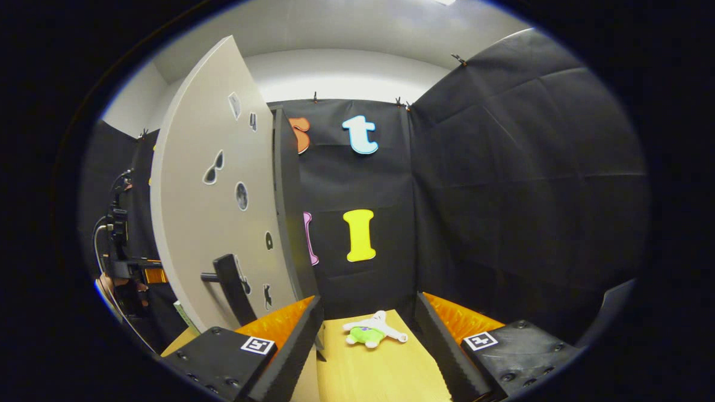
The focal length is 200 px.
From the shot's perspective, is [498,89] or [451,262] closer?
[498,89]

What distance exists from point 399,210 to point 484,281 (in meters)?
0.671

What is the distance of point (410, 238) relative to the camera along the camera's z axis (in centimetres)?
115.6

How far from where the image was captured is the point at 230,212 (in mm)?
209

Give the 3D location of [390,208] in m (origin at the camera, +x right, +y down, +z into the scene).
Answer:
(0.193, 0.050, 1.121)

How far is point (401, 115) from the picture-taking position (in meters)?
1.219

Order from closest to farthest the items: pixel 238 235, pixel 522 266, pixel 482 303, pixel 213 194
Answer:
pixel 213 194 → pixel 238 235 → pixel 522 266 → pixel 482 303

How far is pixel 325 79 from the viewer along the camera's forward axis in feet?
3.606

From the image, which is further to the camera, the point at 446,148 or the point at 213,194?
the point at 446,148

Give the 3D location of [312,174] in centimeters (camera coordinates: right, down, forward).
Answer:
(-23.6, -15.6, 97.6)

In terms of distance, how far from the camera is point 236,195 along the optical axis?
0.230 m

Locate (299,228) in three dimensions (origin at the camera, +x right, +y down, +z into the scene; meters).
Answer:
(-0.187, 0.100, 0.592)

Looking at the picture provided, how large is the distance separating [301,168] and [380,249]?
67.4 centimetres

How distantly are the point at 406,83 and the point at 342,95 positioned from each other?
0.626 m

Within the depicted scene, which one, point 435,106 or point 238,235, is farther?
point 435,106

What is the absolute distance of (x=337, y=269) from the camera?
3.194ft

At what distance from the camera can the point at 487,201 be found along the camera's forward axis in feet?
2.115

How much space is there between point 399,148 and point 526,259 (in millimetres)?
1005

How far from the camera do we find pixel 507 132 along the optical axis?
0.502 metres

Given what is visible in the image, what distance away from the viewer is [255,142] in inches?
12.56

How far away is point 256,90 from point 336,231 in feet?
2.728

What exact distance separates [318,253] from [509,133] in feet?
3.461

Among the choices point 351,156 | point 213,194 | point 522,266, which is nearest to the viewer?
point 213,194
